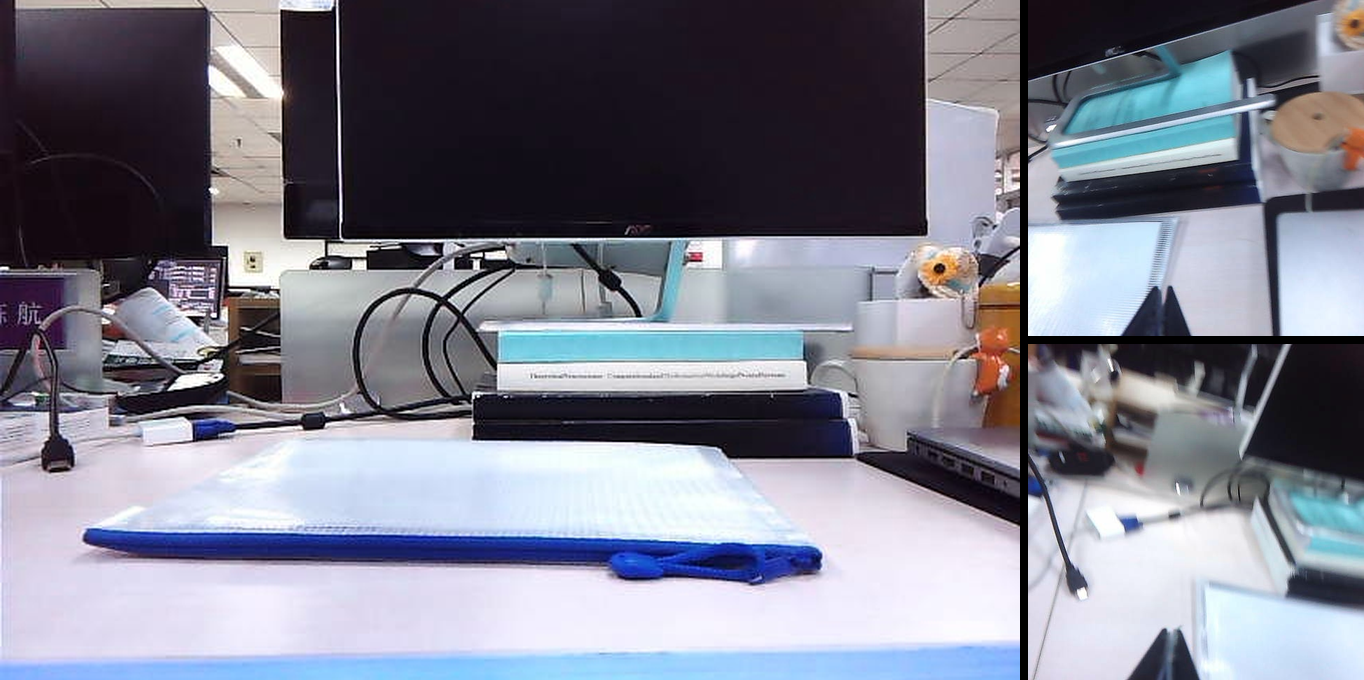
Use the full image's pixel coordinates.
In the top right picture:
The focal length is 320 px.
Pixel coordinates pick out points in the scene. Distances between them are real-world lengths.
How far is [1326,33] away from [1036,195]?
19.74 inches

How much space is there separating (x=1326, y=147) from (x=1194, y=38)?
33.6 centimetres

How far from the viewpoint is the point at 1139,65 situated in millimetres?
525

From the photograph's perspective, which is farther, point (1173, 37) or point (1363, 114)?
point (1173, 37)

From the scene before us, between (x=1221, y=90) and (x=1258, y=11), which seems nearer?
(x=1258, y=11)

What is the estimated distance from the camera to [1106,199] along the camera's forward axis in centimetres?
43.7

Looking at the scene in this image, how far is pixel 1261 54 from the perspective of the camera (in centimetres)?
56.0

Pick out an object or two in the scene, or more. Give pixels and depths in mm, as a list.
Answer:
- lidded mug [1314,139]: 333 mm

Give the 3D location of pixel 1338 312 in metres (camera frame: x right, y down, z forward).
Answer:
(0.115, 0.116, 0.258)

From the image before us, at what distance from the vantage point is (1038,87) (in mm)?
630

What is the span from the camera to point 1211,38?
1.803 feet

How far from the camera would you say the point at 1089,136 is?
42.6 cm

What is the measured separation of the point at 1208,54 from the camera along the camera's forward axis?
1.862ft

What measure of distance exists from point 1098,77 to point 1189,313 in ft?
1.36

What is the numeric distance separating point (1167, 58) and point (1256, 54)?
0.619 ft

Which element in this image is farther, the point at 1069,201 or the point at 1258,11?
the point at 1069,201

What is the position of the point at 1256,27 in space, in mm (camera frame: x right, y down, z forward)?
(100, -233, 530)

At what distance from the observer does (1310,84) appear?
0.53 meters
